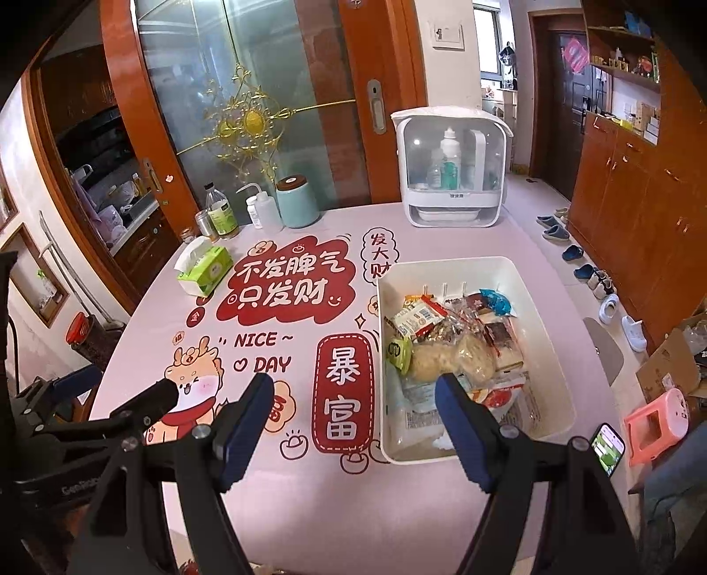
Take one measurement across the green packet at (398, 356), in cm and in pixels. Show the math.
Physical size ≈ 4.3 cm
Edges: (398, 369), (399, 338)
Size in pixels = √((399 − 398)² + (369 − 338)²) = 31 px
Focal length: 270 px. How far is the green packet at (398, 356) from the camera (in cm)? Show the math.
Depth = focal length × physical size ÷ size in pixels = 270 × 4.3 ÷ 31 = 37.5 cm
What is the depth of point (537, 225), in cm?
179.8
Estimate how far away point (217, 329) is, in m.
0.535
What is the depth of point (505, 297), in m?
0.425
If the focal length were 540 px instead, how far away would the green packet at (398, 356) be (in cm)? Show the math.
Depth = focal length × physical size ÷ size in pixels = 540 × 4.3 ÷ 31 = 74.9 cm
